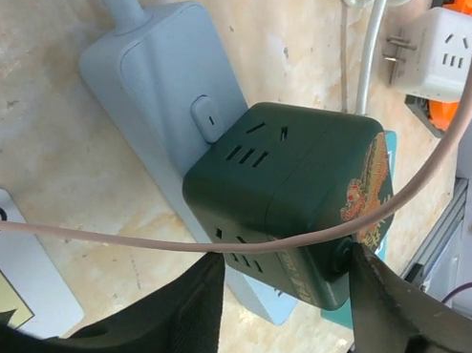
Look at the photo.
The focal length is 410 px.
To reach the light blue power strip, the dark green cube socket would have to move horizontally in the image, toward the left.
Along the image's vertical axis, the dark green cube socket is displaced from the light blue power strip in this direction: down.
